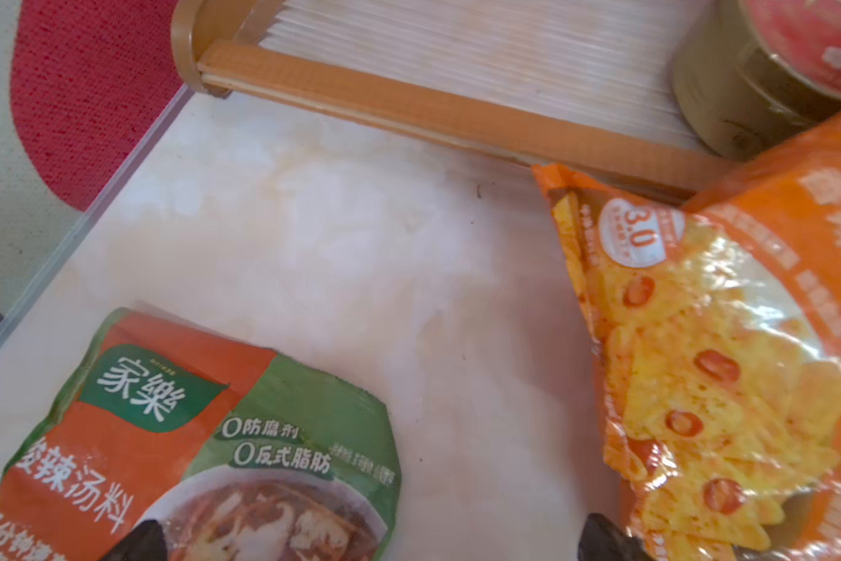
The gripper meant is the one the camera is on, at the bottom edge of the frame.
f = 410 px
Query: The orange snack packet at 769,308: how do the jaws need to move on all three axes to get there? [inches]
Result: right by 3.8 inches, up by 1.7 inches and forward by 0.9 inches
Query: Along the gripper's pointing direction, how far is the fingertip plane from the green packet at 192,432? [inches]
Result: 1.5 inches
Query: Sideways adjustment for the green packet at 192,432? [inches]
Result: left by 2.2 inches
